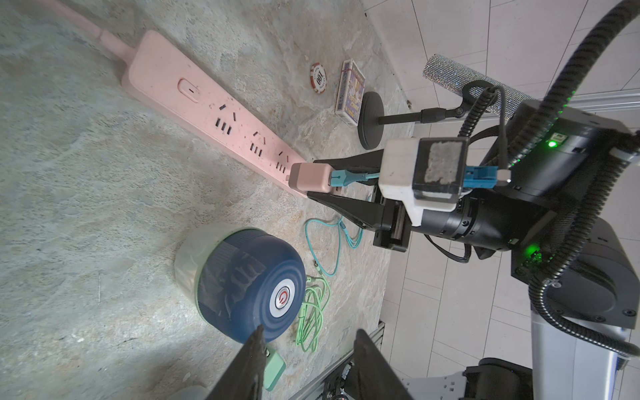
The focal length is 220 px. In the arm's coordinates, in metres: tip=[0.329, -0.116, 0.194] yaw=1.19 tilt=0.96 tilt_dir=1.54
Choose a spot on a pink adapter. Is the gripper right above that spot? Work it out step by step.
Pink adapter: at (163, 79)
Where the gripper would land: (151, 247)
Offset right in the picture ≈ 0.014 m
Offset up in the picture ≈ 0.129 m
Picture right, in the arm's axes = (cos(yaw), sin(yaw)) = (cos(1.19), sin(1.19)) = (0.372, 0.928)
Picture up, in the arm's axes = (-sin(yaw), cos(yaw)) = (-0.928, 0.372)
Move = offset right · picture right + offset up · picture up = 0.014 · (0.372, 0.928) + 0.129 · (-0.928, 0.372) = (-0.115, 0.061) m
Goal = tip + move = (0.329, -0.116) + (-0.115, 0.061) = (0.214, -0.055) m
Distance to move = √((-0.115)² + 0.061²) = 0.130 m
Lined up (within 0.02 m)? 0.130 ≥ 0.02, so no
